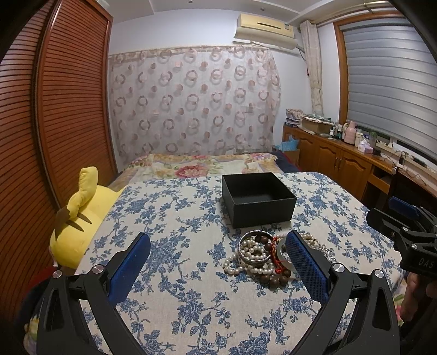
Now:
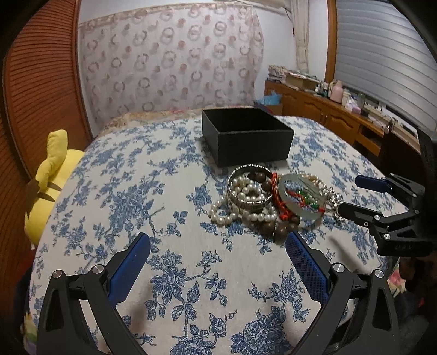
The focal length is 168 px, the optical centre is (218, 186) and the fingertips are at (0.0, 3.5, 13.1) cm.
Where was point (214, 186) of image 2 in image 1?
[228, 245]
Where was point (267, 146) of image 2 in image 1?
[273, 211]
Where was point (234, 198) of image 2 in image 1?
[242, 257]
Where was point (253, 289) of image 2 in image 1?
[248, 319]
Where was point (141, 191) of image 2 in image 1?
[171, 243]
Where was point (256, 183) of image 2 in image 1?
[260, 244]
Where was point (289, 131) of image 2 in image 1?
[293, 198]
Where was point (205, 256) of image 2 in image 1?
[217, 295]
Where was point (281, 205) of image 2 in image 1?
[277, 262]
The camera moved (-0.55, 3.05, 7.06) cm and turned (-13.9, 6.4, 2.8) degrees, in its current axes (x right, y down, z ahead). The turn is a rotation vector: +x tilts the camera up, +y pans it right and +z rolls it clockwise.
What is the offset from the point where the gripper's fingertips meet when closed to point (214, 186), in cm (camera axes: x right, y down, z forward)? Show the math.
In image 1: (228, 245)
Lens distortion: too large to triangulate
Estimated depth ≈ 22.3 cm
Right of the camera = (x - centre x) * depth / focal length = (214 - 218) * 22.3 / 168 = -0.5 cm
Down from the camera = (y - centre y) * depth / focal length = (186 - 186) * 22.3 / 168 = 0.0 cm
From the fingertips = (right, down, depth) - fingertips = (-0.5, 0.0, 22.3) - (0.0, 3.5, 13.1) = (-0.5, -3.5, 9.2) cm
Between the fingers? no
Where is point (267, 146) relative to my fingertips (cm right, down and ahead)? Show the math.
In image 1: (273, 211)
Lens distortion: too large to triangulate
Estimated depth ≈ 24.7 cm
Right of the camera ≈ 7.6 cm
Down from the camera ≈ -6.1 cm
From the fingertips = (right, down, depth) - fingertips = (7.6, -6.1, 24.7) - (0.0, 3.5, 13.1) = (7.6, -9.6, 11.6) cm
Between the fingers? no
